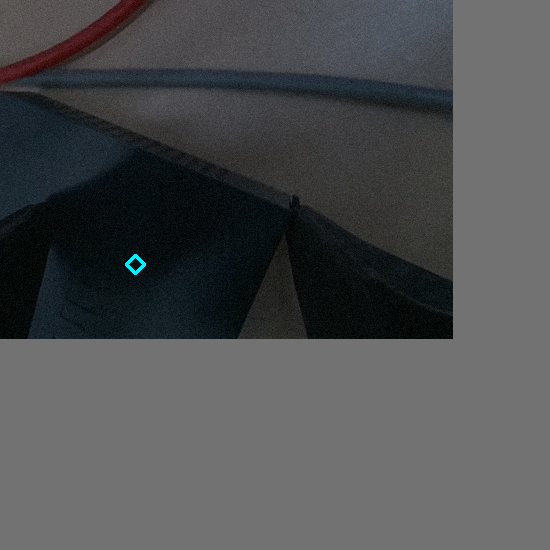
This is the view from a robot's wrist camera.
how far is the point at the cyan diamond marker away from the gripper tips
1.9 cm
